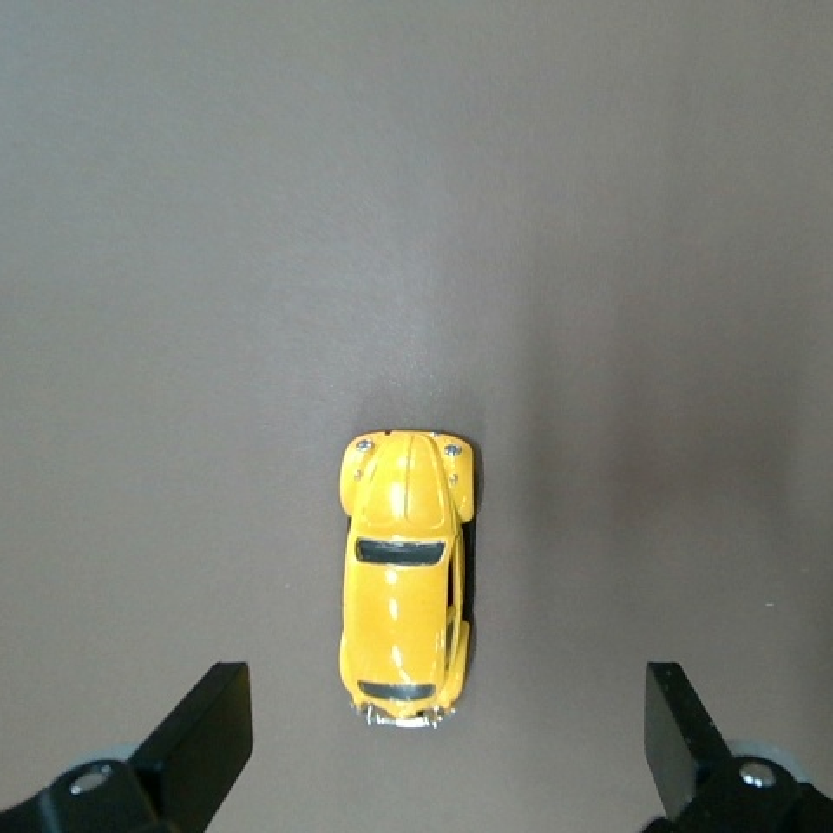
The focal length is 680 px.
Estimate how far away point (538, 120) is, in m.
0.234
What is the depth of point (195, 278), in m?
0.240
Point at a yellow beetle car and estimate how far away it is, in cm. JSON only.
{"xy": [406, 481], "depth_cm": 22.2}
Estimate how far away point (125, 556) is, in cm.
24.9
